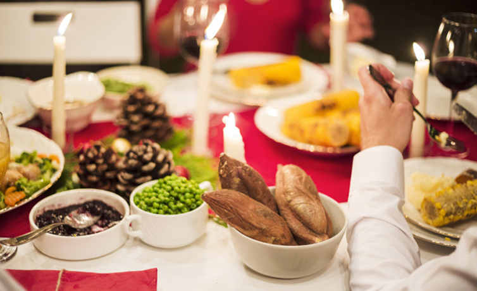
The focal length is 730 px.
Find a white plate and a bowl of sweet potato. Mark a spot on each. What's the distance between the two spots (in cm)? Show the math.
White plate: pixel (264, 92), depth ≈ 150.3 cm
Bowl of sweet potato: pixel (277, 219), depth ≈ 94.9 cm
Difference across the image ≈ 20.6 cm
Depth difference = 150.3 - 94.9 = 55.4 cm
Total distance = √(difference across the image² + depth difference²) = √(20.6² + 55.4²) = 59.1 cm
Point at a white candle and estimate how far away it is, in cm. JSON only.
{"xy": [205, 84], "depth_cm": 126.1}
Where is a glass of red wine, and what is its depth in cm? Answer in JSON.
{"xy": [455, 56], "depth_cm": 118.8}
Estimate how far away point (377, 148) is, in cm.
101.6
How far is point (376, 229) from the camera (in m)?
0.943
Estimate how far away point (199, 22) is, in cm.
134.6
